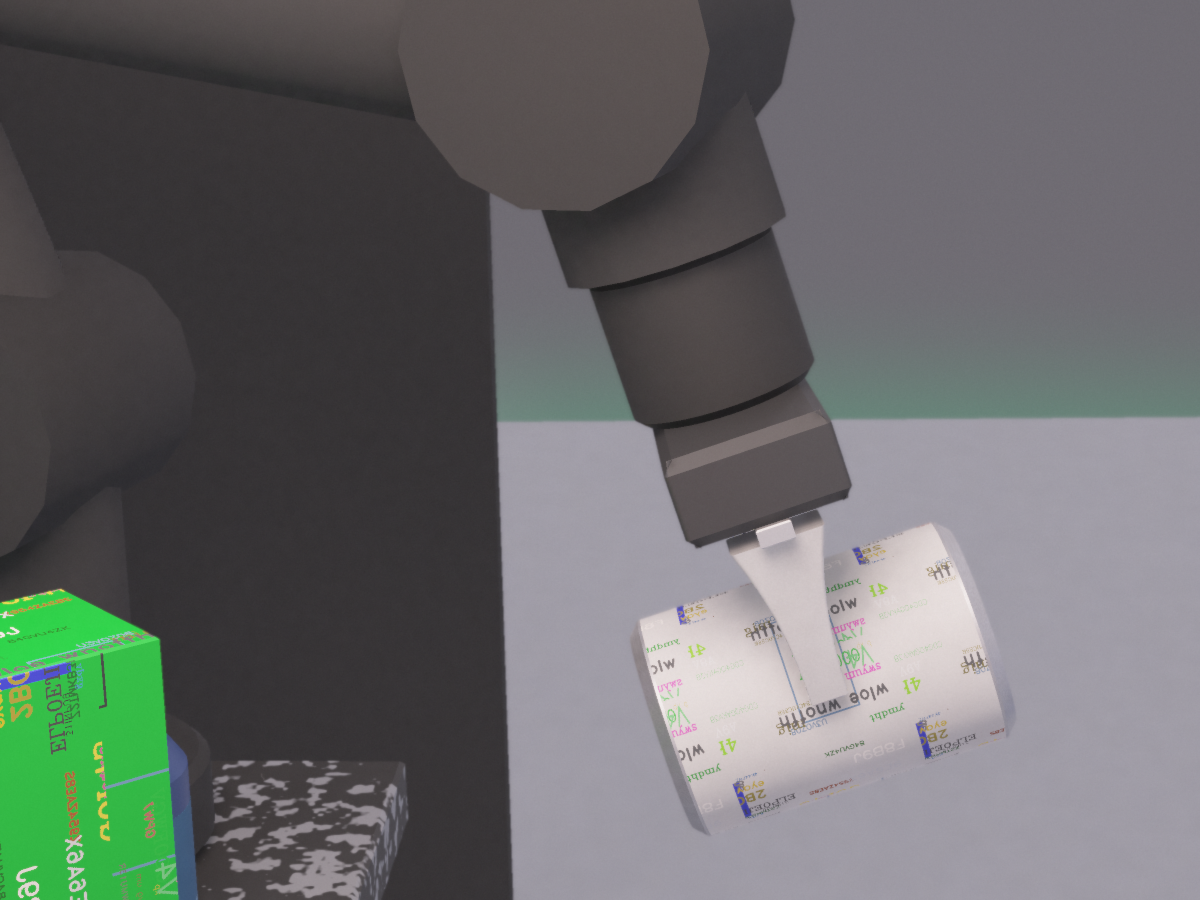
Query: What depth would a depth sensor at the camera report for pixel [793, 649], in millimeters? Answer in JSON.
Result: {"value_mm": 711}
Query: At what distance from the camera does the can located at [765, 713] appear, in millimeters? Answer in JSON.
Result: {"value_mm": 730}
Query: Is pixel [360, 705] nearer the camera than pixel [128, 15] is? Answer in JSON.
Result: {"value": false}
